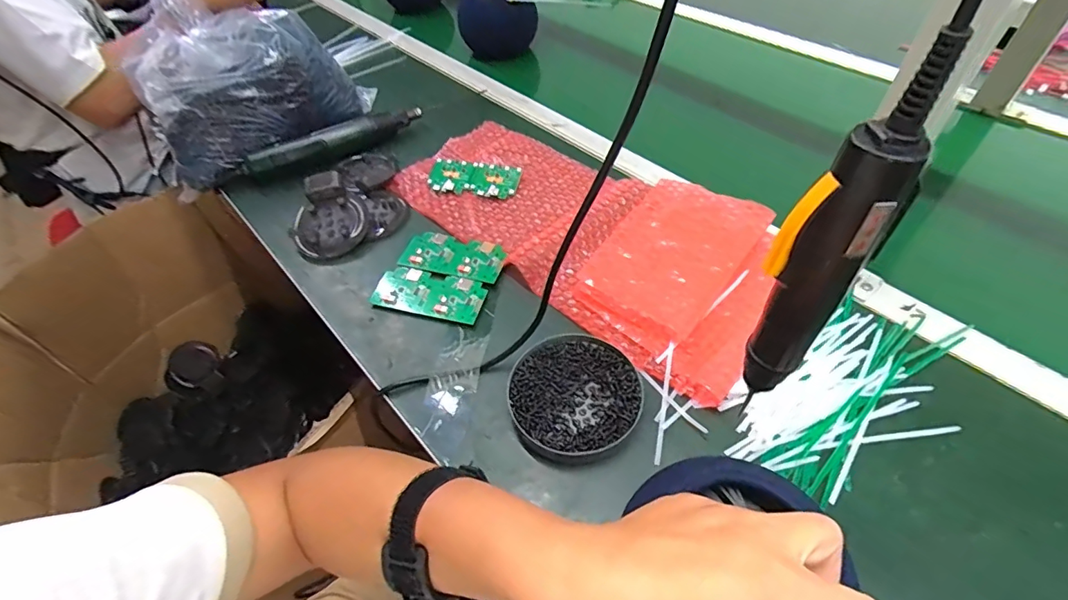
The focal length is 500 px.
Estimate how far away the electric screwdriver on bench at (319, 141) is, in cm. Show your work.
Opposite edges: (240, 174), (422, 113)
True size across the line of sight ≈ 26.2 cm
Size in the image = sqrt((422 - 240)^2 + (174 - 113)^2) = 192 px
Depth = focal length * true size / size in the image = 500 * 26.2 / 192 = 68.2 cm
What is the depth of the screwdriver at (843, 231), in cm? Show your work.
Opposite edges: (970, 30), (743, 366)
True size across the line of sight ≈ 20.8 cm
Size in the image = sqrt((970 - 743)^2 + (366 - 30)^2) = 405 px
Depth = focal length * true size / size in the image = 500 * 20.8 / 405 = 25.7 cm
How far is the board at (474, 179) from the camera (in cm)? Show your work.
Opposite edges: (428, 174), (519, 184)
True size across the line of sight ≈ 11.5 cm
Size in the image = sqrt((519 - 428)^2 + (184 - 174)^2) = 92 px
Depth = focal length * true size / size in the image = 500 * 11.5 / 92 = 62.5 cm
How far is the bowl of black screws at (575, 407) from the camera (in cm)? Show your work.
Opposite edges: (507, 398), (644, 398)
True size across the line of sight ≈ 11.8 cm
Size in the image = 644 - 507 = 137 px
Depth = focal length * true size / size in the image = 500 * 11.8 / 137 = 43.1 cm
